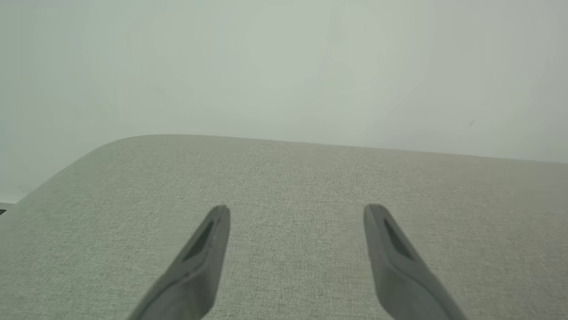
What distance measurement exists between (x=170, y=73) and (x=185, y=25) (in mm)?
93

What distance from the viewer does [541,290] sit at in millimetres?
235

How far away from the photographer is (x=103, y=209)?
1.093 ft

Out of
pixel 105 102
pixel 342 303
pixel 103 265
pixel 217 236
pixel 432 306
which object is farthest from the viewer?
pixel 105 102

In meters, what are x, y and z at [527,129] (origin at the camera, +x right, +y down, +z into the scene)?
(0.444, -0.056, 0.600)

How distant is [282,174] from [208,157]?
0.110 metres

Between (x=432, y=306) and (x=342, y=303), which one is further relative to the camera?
(x=342, y=303)

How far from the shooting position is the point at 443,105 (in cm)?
59.9

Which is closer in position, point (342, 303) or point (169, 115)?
point (342, 303)

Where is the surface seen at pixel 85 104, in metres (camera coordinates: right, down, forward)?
(-0.395, -0.111, 0.684)

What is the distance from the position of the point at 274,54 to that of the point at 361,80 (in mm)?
158

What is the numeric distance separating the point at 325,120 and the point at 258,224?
37.4 centimetres

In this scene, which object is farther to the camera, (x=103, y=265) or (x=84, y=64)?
(x=84, y=64)

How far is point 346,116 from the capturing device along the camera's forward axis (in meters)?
0.629

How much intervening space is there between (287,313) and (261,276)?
37 mm

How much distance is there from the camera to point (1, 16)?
2.061 ft

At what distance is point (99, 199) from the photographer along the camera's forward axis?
0.351 metres

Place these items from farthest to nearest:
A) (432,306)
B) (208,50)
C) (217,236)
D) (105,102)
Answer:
(105,102) > (208,50) > (217,236) > (432,306)

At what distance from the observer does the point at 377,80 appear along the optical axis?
1.947 feet

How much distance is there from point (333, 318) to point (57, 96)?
71.3 centimetres

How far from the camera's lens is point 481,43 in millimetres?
548

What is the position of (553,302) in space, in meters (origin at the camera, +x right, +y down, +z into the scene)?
(0.195, 0.102, 0.226)

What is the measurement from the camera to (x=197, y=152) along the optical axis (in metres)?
0.451
